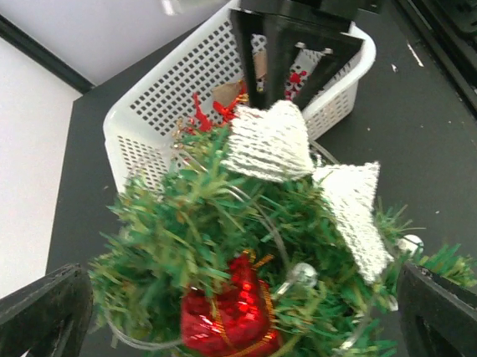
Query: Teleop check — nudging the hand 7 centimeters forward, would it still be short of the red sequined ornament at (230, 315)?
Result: No
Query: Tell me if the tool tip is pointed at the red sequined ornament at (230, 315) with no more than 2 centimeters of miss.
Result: No
